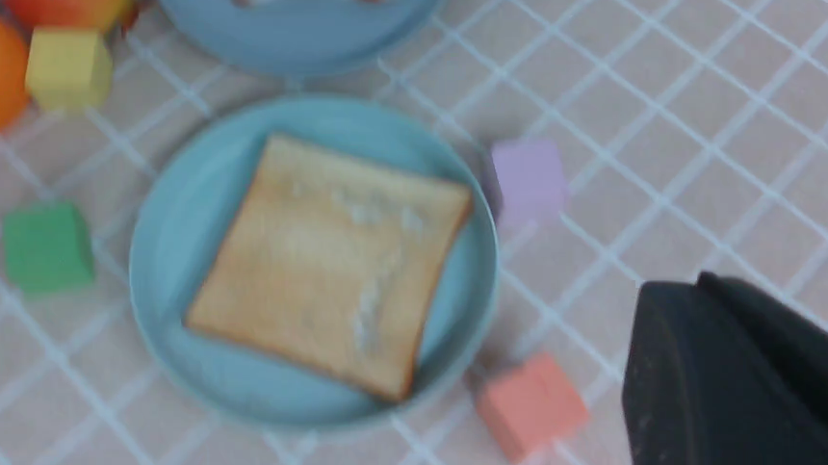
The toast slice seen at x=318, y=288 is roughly 0.108 m across.
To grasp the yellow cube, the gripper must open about 0.046 m.
